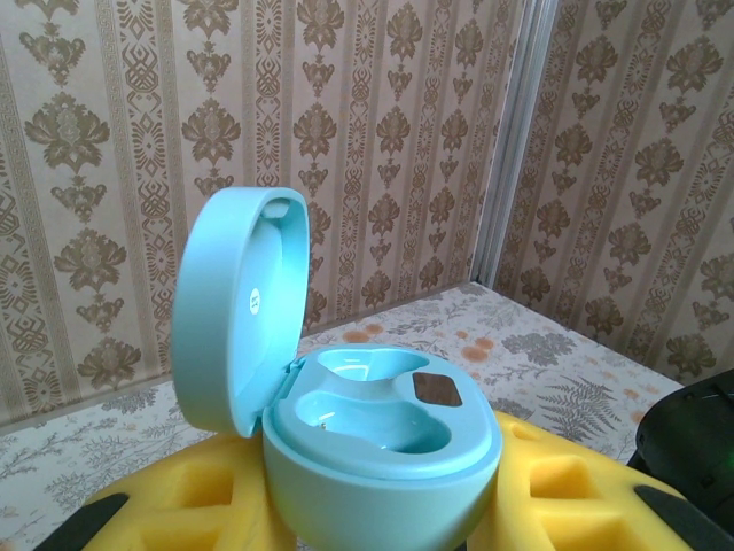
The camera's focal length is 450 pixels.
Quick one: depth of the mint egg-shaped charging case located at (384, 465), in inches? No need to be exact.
2 inches

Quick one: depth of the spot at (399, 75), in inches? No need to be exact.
26 inches

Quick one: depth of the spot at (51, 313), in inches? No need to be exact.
19 inches

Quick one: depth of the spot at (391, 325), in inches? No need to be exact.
29 inches

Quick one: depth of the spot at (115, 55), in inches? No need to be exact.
17 inches

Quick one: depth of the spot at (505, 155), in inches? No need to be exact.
34 inches

